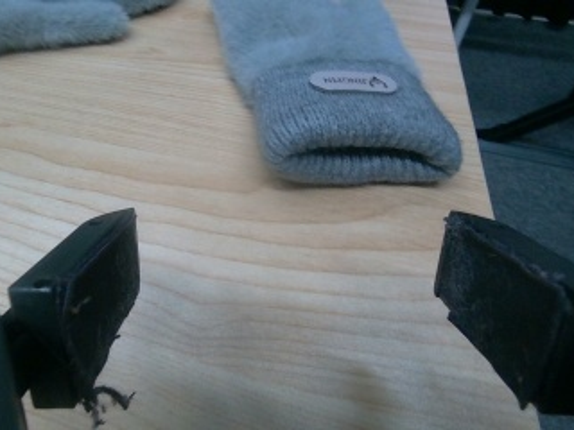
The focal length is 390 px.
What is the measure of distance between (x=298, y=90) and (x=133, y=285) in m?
0.108

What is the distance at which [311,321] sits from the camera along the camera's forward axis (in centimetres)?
13.0

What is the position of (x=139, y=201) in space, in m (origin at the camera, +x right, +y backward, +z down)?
(-0.061, -0.156, -0.006)

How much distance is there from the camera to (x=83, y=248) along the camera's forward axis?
7.3 cm

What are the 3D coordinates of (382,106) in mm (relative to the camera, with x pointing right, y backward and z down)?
(38, -160, -43)

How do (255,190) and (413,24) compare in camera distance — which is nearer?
(255,190)

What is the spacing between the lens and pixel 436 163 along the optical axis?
170 millimetres

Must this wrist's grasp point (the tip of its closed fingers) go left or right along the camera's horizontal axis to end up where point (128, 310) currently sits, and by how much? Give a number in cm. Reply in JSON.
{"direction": "left", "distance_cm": 3.4}

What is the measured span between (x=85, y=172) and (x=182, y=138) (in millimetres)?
47

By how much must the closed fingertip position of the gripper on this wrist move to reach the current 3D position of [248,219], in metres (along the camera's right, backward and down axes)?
(-0.013, -0.044, -0.005)

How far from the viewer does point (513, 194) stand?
106.5cm

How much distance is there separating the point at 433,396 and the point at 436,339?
0.019 metres

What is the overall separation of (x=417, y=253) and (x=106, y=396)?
117mm

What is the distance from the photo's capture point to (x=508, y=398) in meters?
0.121

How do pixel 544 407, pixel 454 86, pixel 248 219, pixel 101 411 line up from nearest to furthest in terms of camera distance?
pixel 544 407 → pixel 101 411 → pixel 248 219 → pixel 454 86

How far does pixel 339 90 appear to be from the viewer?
0.164 m

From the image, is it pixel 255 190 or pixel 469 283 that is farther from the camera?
pixel 255 190

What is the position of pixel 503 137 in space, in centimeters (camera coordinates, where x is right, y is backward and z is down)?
(62.1, -118.9, -22.6)

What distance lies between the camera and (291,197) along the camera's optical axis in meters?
0.167

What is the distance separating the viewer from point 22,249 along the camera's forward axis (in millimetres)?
134

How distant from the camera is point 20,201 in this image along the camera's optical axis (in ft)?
0.489

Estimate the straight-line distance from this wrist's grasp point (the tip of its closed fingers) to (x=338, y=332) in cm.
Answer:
4.0

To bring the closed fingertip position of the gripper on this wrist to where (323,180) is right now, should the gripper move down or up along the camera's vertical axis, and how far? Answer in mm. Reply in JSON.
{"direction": "up", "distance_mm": 21}

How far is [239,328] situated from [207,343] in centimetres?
1.1

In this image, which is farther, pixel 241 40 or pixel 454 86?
pixel 454 86

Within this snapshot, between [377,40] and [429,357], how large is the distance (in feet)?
0.540

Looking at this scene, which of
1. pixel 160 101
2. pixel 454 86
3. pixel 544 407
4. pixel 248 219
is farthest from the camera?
pixel 454 86
